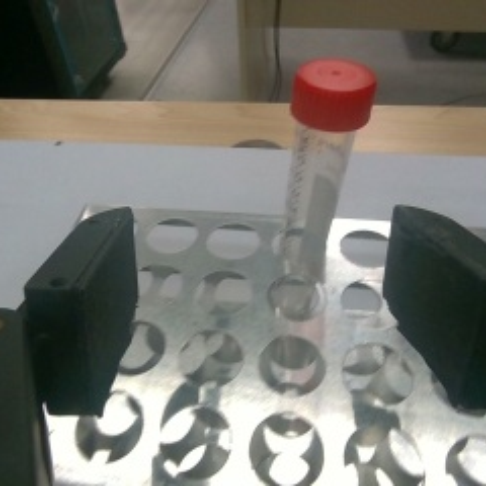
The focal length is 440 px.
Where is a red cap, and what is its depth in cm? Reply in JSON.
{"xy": [333, 82], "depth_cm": 11.1}
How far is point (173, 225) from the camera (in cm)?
17.2
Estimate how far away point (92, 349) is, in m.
0.075
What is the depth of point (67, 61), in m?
1.494
